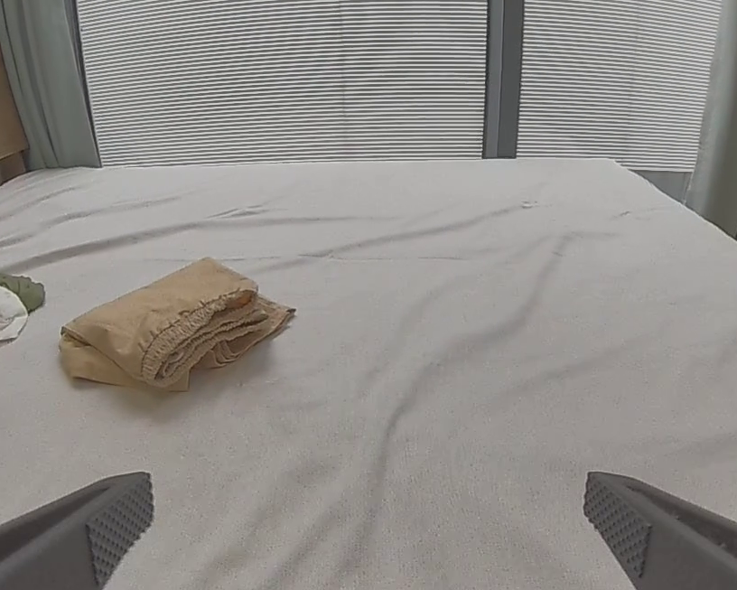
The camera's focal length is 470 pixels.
In three-dimensional space, how far apart are the spot at (601, 105) and the spot at (680, 452)? Round it. Reply in plain English.
The distance from the spot at (601, 105) to the spot at (680, 452) is 49 inches.
Would you say the spot at (511, 33) is behind the spot at (142, 560), depth-wise, from the camera's view?
Yes.
Compute the depth of the spot at (575, 149) in camera coordinates. Round it. Reply in plain English.
Measured from the camera, the spot at (575, 149) is 54 inches away.
Estimate the distance that separates the spot at (142, 560) and the spot at (534, 18). Round it. Reply in plain English.
The 3D distance between the spot at (142, 560) and the spot at (534, 18) comes to 59 inches.
Of the two, the spot at (680, 452) and the spot at (534, 18), which is closest to the camera? Reply in plain English.
Between the spot at (534, 18) and the spot at (680, 452), the nearer to the camera turns out to be the spot at (680, 452).
